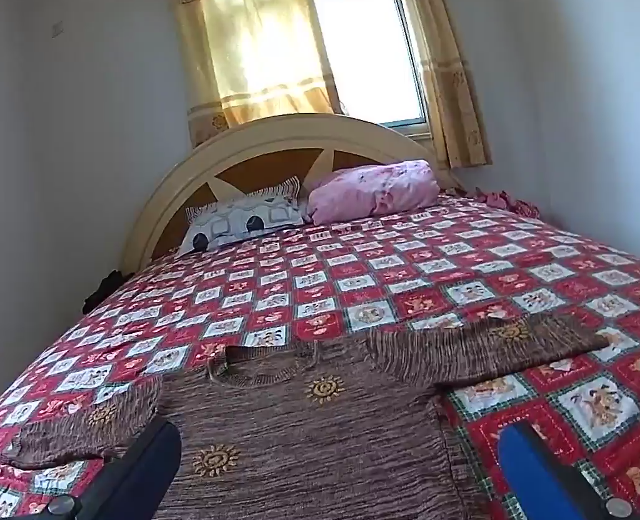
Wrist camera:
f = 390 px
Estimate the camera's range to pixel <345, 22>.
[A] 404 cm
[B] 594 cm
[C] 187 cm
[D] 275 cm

C

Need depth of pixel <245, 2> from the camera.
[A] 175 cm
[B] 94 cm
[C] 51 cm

A

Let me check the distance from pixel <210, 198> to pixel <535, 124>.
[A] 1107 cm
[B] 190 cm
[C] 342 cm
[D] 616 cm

B

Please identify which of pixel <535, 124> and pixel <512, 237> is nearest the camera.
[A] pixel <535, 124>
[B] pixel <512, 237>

B

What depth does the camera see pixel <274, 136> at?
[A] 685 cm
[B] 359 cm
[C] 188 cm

C

